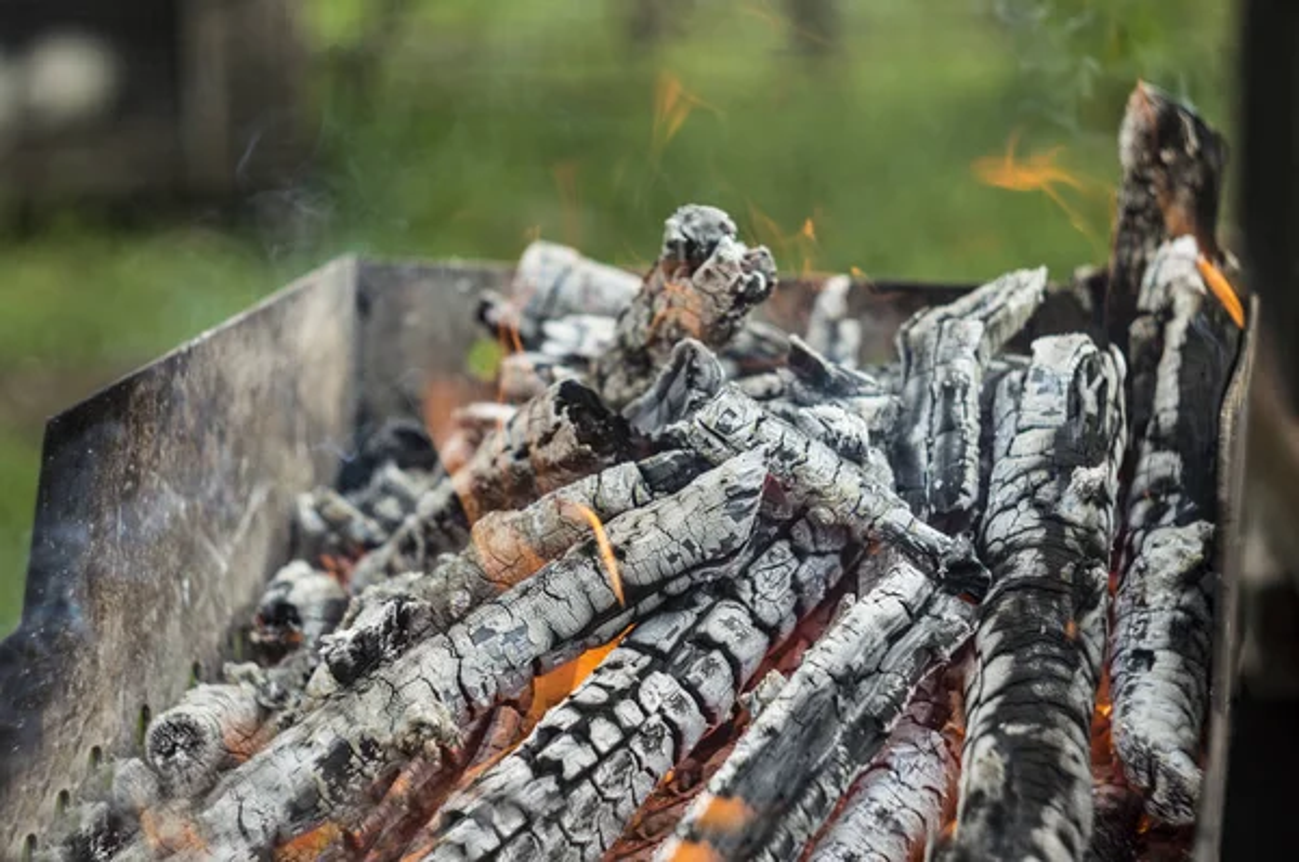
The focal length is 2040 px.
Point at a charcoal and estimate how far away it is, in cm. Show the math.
Pixel: (1159, 196)
Opposite edges: (1137, 401), (1183, 105)
Apparent span = sqrt((1183 - 1137)^2 + (401 - 105)^2) = 300 px
Physical span: about 12.6 cm
Distance = focal length * physical span / apparent span = 2040 * 12.6 / 300 = 85.7 cm
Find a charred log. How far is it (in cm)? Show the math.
Pixel: (953, 393)
Opposite edges: (919, 514), (986, 284)
Apparent span = sqrt((986 - 919)^2 + (514 - 284)^2) = 240 px
Physical span: about 9.2 cm
Distance = focal length * physical span / apparent span = 2040 * 9.2 / 240 = 78.2 cm
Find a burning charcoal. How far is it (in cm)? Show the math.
Pixel: (479, 665)
Opposite edges: (202, 834), (765, 475)
Apparent span = sqrt((765 - 202)^2 + (834 - 475)^2) = 668 px
Physical span: about 23.4 cm
Distance = focal length * physical span / apparent span = 2040 * 23.4 / 668 = 71.5 cm
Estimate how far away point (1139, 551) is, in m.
0.764
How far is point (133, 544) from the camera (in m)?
0.781
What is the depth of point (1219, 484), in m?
0.755
